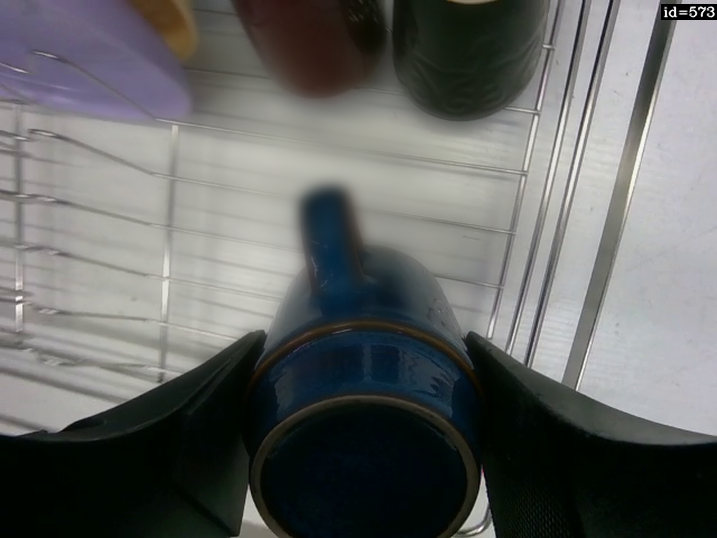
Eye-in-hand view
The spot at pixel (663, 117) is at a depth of 9 inches.
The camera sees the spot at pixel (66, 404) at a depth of 13 inches.
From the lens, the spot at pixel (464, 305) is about 10 inches away.
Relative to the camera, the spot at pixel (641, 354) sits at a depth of 10 inches.
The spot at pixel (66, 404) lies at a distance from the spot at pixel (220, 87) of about 10 inches.
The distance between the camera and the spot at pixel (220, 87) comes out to 10 inches.
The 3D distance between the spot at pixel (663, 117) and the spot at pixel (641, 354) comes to 5 inches.
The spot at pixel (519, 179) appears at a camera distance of 10 inches.
